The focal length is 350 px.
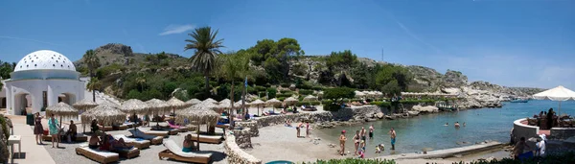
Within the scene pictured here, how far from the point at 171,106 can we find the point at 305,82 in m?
49.6

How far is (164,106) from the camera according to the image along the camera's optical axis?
79.8ft

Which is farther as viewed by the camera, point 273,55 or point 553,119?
point 273,55

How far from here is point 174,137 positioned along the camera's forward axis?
62.4 ft

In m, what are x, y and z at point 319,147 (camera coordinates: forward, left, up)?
(20.64, -1.91, -3.87)

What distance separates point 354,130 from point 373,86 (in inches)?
1804

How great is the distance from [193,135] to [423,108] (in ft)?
140

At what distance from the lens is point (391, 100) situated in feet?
170

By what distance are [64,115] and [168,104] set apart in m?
7.05

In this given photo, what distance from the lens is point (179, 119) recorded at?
51.0 ft

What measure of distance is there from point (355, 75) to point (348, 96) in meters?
38.5

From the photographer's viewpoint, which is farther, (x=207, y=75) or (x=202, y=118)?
(x=207, y=75)

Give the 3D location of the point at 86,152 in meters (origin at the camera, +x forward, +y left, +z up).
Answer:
(13.16, 7.60, -2.65)

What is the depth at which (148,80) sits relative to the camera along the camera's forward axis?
5553cm

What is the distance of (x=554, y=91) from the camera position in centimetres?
1895

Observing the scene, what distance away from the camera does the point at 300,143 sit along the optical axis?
857 inches

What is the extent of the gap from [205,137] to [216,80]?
41249mm

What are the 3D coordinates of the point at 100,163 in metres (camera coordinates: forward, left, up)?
(12.52, 6.75, -2.94)

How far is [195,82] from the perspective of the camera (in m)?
51.2

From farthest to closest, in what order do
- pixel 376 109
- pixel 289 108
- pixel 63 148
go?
pixel 376 109
pixel 289 108
pixel 63 148

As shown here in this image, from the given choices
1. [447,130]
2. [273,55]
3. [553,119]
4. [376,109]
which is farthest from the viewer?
[273,55]

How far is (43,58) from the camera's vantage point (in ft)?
108

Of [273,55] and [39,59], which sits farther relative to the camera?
[273,55]
